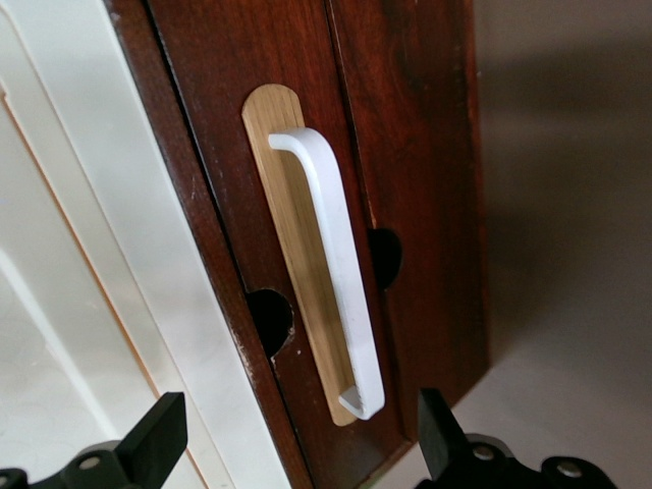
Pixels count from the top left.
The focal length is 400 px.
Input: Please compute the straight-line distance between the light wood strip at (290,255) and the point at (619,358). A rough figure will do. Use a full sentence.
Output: In the real scene, the light wood strip at (290,255) and the point at (619,358) are separated by 24 cm, point to point.
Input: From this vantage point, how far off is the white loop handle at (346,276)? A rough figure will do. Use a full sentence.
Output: The white loop handle at (346,276) appears at a camera distance of 19 cm.
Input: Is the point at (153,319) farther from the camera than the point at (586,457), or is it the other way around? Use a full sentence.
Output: Depth comparison of the point at (153,319) and the point at (586,457): the farther is the point at (586,457).
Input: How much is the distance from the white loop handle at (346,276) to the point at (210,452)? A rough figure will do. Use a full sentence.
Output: The actual distance between the white loop handle at (346,276) and the point at (210,452) is close to 12 cm.
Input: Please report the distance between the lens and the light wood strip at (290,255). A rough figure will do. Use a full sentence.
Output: In camera coordinates, the light wood strip at (290,255) has a depth of 20 cm.
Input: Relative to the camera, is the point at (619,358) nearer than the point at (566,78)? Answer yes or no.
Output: No.
